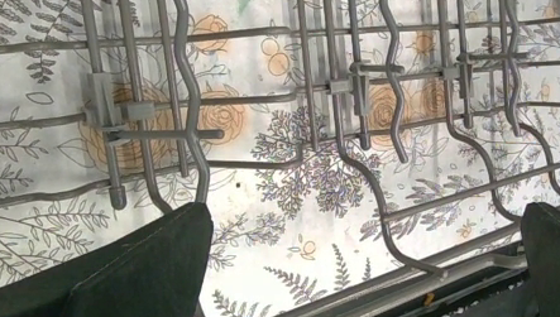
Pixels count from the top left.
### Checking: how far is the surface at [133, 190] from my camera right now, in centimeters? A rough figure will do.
The camera is 26 cm from the surface at [133, 190].

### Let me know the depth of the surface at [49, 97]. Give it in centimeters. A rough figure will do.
24 cm from the camera.

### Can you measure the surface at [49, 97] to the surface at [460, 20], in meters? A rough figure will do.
About 0.23 m.

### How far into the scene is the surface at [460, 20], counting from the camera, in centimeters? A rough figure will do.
33 cm from the camera.

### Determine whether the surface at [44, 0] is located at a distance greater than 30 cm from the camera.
no

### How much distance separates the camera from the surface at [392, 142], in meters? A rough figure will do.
It's about 0.33 m away.

